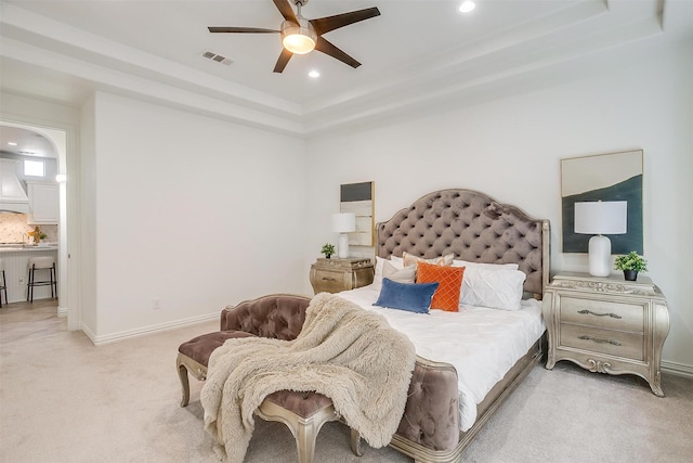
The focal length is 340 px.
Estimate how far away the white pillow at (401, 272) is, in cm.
357.0
